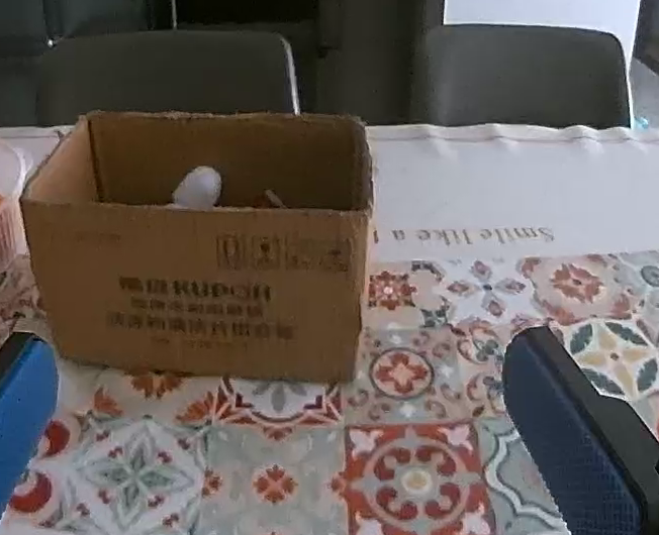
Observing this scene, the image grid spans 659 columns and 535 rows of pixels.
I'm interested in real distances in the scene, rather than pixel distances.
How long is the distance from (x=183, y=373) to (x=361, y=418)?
13.9 centimetres

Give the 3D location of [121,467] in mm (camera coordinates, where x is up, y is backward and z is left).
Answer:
(-141, -394, 137)

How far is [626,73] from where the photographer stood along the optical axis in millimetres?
886

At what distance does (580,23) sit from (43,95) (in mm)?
1412

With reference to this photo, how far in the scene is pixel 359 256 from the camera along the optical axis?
1.277ft

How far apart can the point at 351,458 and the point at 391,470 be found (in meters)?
0.029

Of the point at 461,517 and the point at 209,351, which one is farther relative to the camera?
the point at 209,351

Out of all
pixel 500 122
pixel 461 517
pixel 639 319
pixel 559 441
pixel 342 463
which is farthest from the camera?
pixel 500 122

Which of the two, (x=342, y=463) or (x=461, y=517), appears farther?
(x=342, y=463)

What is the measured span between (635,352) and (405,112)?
59.53 inches

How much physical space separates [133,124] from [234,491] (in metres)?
0.300

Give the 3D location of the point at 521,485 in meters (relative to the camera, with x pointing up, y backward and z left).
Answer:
(-0.151, -0.393, -0.130)

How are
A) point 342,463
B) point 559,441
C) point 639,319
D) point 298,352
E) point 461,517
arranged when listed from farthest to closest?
point 639,319, point 298,352, point 342,463, point 461,517, point 559,441

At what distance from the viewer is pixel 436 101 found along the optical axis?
865 mm

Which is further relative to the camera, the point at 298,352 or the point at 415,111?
the point at 415,111

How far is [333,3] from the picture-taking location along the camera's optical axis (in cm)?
172.1

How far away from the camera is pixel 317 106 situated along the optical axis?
6.302ft

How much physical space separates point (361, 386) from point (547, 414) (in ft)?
1.219

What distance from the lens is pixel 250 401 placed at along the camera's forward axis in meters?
0.451

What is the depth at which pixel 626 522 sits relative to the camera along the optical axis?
0.246 feet

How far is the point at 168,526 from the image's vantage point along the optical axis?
363mm

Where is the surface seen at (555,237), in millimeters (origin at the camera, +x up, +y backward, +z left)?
(25, -620, -235)

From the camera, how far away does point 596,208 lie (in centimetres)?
66.2
